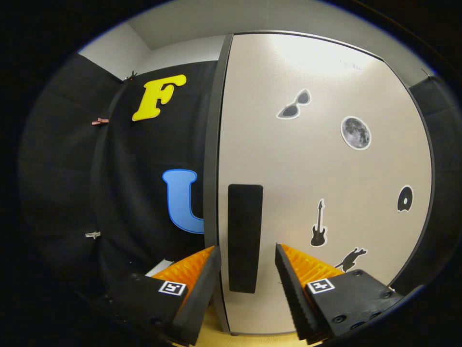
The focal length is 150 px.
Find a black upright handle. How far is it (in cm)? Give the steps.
Position in the image: (245, 238)
Endpoints: (227, 238), (260, 238)
Apparent size = 260 - 227 = 33 px
Real size: about 3.5 cm
Depth = focal length * real size / apparent size = 150 * 3.5 / 33 = 15.9 cm
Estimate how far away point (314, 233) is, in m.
0.152
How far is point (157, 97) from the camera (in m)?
0.635
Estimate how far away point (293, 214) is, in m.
0.155
